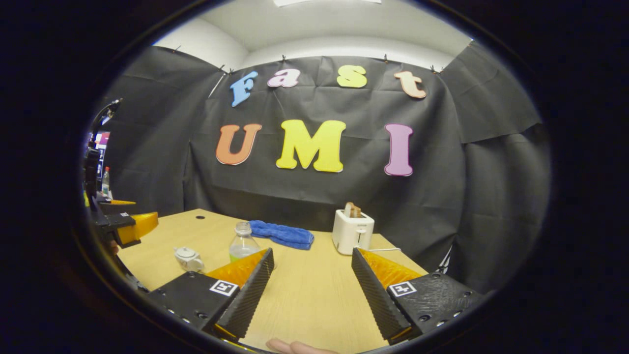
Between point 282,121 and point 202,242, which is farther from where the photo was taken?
point 282,121

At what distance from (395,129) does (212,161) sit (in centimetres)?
118.0

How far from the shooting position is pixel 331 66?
34.42 inches

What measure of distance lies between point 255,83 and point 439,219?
1647 mm

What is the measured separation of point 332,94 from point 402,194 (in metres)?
0.780

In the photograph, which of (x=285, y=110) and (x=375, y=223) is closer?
(x=375, y=223)

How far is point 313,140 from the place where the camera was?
2.700 ft

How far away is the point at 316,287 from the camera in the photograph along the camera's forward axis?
0.327 meters

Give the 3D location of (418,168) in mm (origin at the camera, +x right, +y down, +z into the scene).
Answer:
(518, -68, 674)

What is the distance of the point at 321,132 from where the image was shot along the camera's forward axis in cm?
81.8

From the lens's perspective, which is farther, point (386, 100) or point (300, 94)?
point (300, 94)

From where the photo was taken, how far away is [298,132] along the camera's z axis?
84.6cm

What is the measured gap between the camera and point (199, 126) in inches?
39.51

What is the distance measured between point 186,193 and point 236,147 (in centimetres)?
63.9

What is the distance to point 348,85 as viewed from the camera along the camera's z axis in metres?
0.830

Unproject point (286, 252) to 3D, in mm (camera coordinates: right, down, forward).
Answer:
(-111, 306, 526)

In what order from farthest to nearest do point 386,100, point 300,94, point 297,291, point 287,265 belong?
point 300,94 > point 386,100 > point 287,265 > point 297,291

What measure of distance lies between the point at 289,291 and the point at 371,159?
70.9 cm

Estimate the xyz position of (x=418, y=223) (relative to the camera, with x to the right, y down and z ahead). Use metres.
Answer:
(0.532, 0.251, 0.664)

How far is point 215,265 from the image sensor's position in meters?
0.337

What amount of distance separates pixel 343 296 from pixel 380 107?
982 mm

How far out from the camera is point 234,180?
0.889m

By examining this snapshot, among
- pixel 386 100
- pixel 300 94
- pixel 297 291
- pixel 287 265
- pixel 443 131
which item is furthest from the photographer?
pixel 300 94
